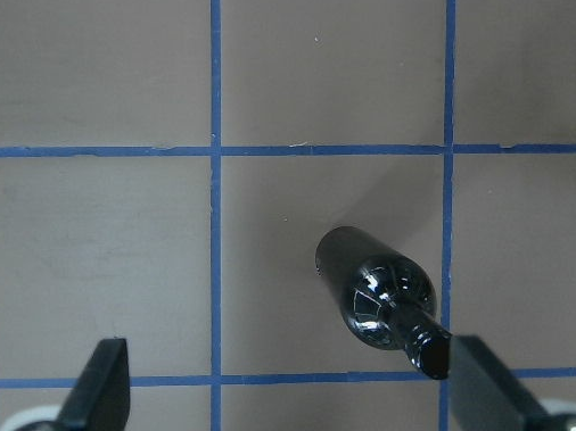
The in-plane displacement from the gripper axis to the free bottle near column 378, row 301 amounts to 8.3cm to the right and 6.6cm down.
